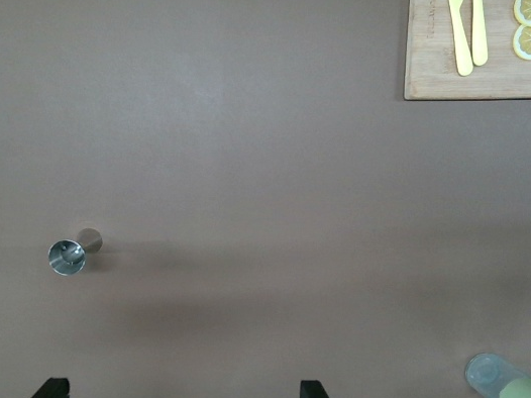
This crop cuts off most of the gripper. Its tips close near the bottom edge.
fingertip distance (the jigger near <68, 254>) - 16 in
